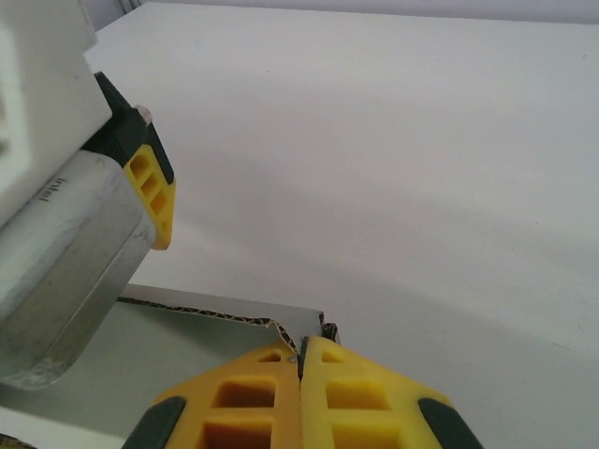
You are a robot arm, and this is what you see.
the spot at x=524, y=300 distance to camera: 215 mm
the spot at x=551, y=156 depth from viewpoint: 284 mm
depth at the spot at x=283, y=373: 73 mm
